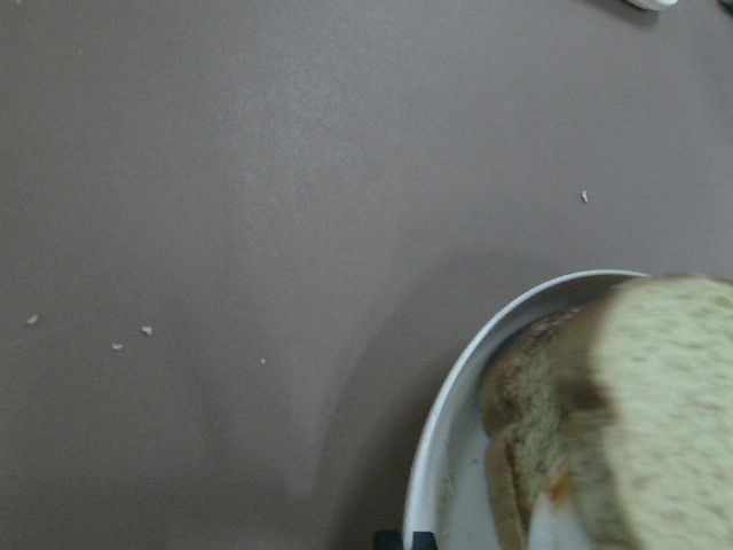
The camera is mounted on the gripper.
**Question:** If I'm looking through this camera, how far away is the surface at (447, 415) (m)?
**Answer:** 0.179 m

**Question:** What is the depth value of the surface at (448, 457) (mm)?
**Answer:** 178 mm

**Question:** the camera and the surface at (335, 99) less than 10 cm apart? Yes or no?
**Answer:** no

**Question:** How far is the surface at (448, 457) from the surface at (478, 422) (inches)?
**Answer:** 0.6 in

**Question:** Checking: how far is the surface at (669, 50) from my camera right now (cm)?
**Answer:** 34.8 cm

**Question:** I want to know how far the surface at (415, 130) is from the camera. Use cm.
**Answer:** 22.4 cm

